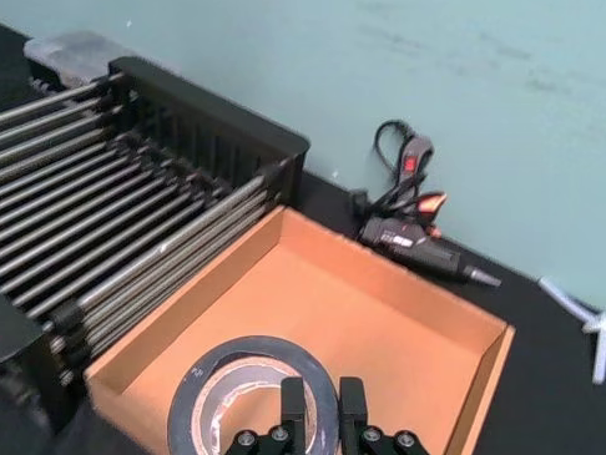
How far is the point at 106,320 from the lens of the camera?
28.3 centimetres

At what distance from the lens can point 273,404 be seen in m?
0.299

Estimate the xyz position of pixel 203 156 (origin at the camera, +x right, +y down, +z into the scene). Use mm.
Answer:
(-90, -64, 449)

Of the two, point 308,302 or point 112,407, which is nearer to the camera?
point 112,407

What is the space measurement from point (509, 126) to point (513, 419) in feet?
0.716

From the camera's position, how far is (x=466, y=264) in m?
0.412

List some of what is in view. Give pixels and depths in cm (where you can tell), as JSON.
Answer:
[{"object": "grey roll", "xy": [215, 398]}, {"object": "cardboard floor", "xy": [339, 311], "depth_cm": 37.9}]

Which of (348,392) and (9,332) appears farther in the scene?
(9,332)

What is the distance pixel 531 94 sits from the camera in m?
0.365

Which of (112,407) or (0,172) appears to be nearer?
(112,407)

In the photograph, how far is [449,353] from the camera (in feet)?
1.189

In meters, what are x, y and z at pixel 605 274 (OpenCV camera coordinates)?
(0.249, 0.039, 0.400)

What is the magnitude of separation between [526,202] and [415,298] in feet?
0.424

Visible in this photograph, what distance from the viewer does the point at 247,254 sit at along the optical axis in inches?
15.03

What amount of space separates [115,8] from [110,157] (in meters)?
0.211

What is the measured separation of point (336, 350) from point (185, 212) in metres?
0.176

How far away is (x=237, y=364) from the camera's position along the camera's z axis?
0.604 feet

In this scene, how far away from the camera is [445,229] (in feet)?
1.518
